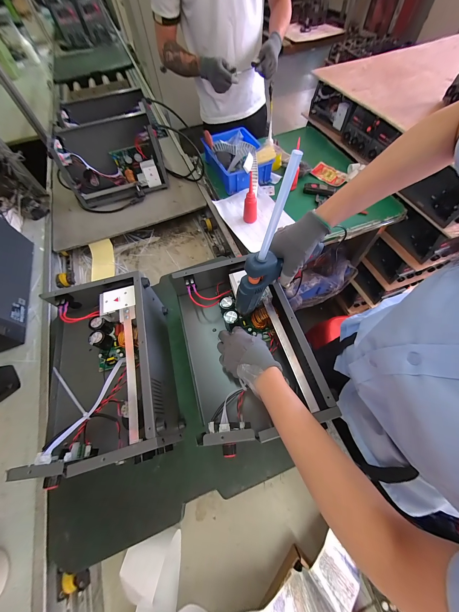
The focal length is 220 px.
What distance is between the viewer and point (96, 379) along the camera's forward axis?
19.68 inches

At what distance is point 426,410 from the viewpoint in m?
0.188

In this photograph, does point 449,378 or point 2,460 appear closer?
point 449,378

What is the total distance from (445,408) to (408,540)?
0.140 metres

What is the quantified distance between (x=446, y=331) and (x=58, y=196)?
131.6cm

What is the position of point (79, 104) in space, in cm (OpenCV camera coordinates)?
(-61.9, -83.2, 89.0)

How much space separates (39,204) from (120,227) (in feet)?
1.140

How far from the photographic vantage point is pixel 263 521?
48.4 centimetres

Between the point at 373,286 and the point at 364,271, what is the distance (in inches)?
3.73

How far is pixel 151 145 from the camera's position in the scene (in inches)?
32.45

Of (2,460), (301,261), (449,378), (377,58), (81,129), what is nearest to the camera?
(449,378)

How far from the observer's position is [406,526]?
214 mm

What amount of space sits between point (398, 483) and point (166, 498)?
424mm

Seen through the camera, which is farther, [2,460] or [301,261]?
[2,460]

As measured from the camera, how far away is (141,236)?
0.925 m

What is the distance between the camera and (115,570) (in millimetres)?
475

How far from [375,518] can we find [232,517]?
1.317ft

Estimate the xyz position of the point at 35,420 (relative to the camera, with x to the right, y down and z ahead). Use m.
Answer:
(-0.482, 0.285, 0.536)

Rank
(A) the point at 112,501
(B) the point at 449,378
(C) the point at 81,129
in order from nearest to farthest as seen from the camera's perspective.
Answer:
(B) the point at 449,378, (A) the point at 112,501, (C) the point at 81,129

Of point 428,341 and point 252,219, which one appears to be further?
point 252,219

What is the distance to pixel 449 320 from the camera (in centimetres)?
19.5

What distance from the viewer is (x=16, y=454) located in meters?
0.503

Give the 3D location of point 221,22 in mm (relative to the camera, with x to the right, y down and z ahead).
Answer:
(-30, -1049, 800)
